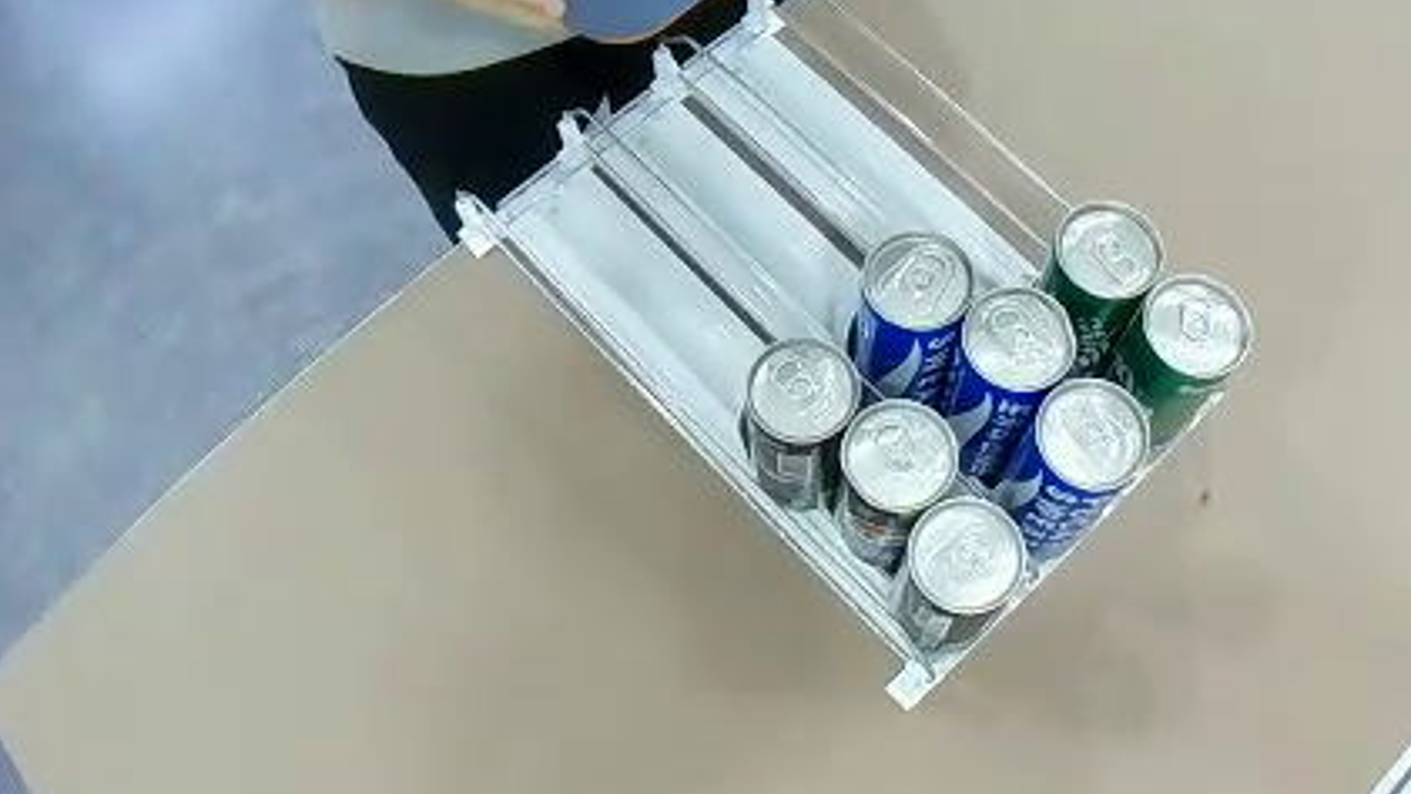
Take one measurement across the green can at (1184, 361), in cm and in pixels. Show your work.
Physical size: about 4.9 cm
Edges: (1131, 328), (1222, 385)
Apparent size = sqrt((1222 - 1131)^2 + (385 - 328)^2) = 107 px
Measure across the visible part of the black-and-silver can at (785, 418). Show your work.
Physical size: about 4.3 cm
Edges: (747, 408), (840, 434)
Apparent size = sqrt((840 - 747)^2 + (434 - 408)^2) = 97 px
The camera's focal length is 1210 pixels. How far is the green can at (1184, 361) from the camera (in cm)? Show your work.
Depth = focal length * physical size / apparent size = 1210 * 4.9 / 107 = 55.4 cm
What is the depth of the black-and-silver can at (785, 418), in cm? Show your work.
Depth = focal length * physical size / apparent size = 1210 * 4.3 / 97 = 53.6 cm
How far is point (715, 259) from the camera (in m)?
0.685
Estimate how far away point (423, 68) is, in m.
0.733
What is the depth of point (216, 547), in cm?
63.3
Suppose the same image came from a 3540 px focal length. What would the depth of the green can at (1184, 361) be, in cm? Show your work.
Depth = focal length * physical size / apparent size = 3540 * 4.9 / 107 = 162.1 cm
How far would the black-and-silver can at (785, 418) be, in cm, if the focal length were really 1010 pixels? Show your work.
Depth = focal length * physical size / apparent size = 1010 * 4.3 / 97 = 44.8 cm
